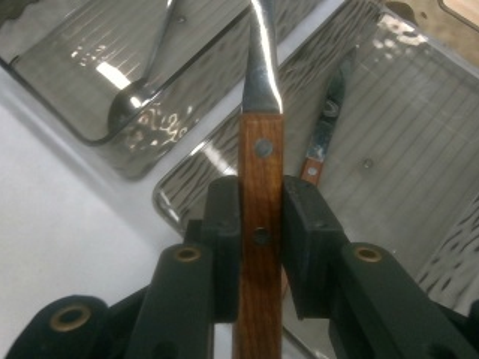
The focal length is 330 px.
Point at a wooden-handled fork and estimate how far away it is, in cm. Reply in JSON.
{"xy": [259, 172], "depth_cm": 8.7}
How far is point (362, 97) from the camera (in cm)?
26.0
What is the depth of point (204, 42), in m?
0.271
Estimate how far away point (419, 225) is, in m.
0.231
